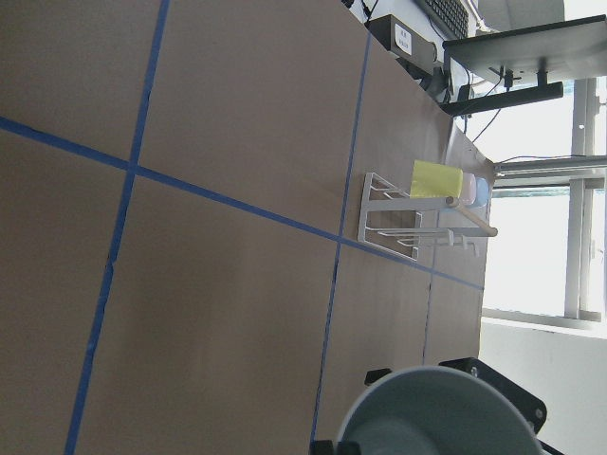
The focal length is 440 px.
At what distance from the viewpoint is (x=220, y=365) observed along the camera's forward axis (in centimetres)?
56.3

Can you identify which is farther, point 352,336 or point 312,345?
point 352,336

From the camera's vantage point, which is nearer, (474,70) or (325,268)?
(325,268)

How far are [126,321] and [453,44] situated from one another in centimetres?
91.6

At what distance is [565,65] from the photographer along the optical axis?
108.0 cm

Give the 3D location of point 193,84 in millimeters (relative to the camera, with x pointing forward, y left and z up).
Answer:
(524, 131, 173)

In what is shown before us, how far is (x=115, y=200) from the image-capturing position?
452mm

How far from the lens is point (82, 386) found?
1.407 feet

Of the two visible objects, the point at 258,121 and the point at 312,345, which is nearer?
the point at 258,121

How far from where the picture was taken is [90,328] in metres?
0.435

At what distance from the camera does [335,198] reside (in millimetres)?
750

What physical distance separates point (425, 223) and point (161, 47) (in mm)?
722

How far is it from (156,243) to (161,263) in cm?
2.4

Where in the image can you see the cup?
(436,417)

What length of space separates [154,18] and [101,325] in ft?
1.093

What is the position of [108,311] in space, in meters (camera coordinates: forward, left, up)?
(0.449, 0.199, -0.083)

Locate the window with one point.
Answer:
[546,237]

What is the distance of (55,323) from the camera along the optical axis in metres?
0.410

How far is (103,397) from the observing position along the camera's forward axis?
0.446 metres
